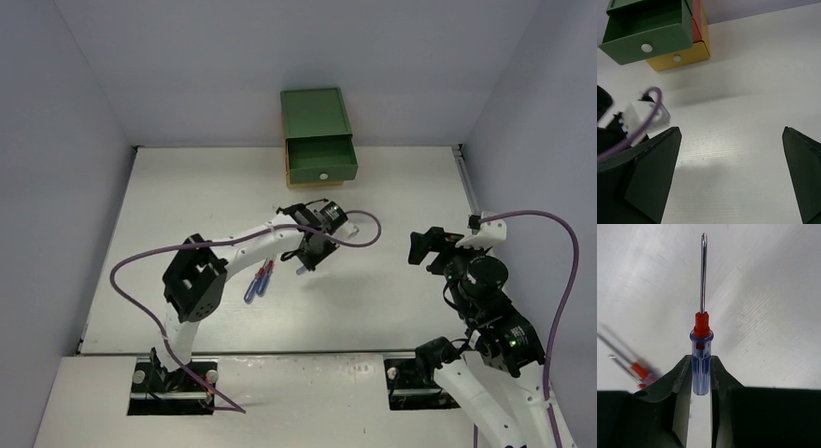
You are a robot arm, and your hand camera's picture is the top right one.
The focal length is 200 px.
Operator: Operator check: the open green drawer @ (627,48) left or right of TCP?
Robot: left
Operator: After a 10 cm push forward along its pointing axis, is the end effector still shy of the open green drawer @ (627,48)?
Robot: yes
